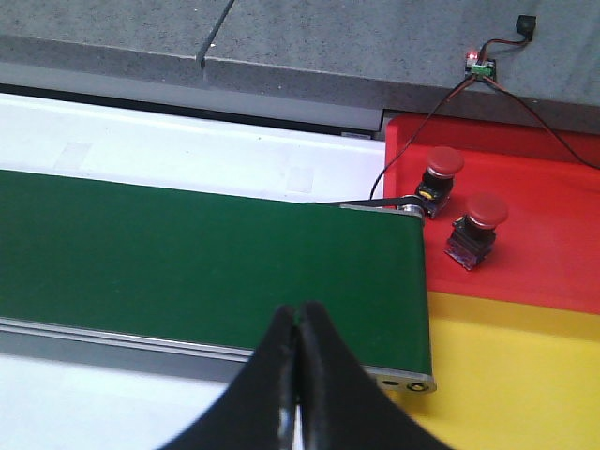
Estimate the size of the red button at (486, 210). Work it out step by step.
Actual size ≈ 3.5 cm
Edges: (467, 210), (507, 210)
Size in the image = 507 - 467 = 40 px
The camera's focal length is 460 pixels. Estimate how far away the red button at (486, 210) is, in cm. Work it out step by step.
Distance from the camera = focal length · actual size / size in the image = 460 · 3.5 / 40 = 40.2 cm
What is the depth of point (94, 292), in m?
0.366
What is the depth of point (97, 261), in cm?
38.5
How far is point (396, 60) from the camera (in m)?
0.550
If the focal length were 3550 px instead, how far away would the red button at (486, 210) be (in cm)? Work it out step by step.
Distance from the camera = focal length · actual size / size in the image = 3550 · 3.5 / 40 = 310.6 cm
